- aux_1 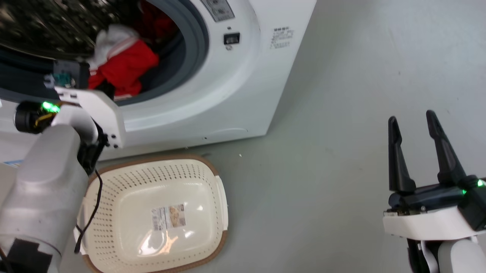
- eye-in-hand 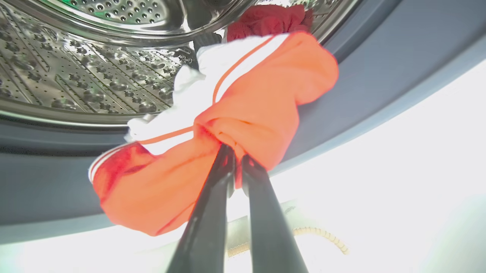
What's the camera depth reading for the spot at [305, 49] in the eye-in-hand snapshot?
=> I'd estimate 12.0 cm.
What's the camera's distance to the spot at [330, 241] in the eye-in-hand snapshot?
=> The camera is 31.0 cm from the spot at [330, 241] in the eye-in-hand snapshot.
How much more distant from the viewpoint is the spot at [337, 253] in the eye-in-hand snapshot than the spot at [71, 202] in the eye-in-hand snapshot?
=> The spot at [337, 253] in the eye-in-hand snapshot is 15.4 cm farther back.
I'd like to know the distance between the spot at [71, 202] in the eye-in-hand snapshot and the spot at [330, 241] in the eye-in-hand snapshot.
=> Close to 35.6 cm.
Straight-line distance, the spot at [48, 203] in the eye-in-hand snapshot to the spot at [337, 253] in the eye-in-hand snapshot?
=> 39.5 cm
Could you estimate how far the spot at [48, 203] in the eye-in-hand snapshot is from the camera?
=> Approximately 15.2 cm.
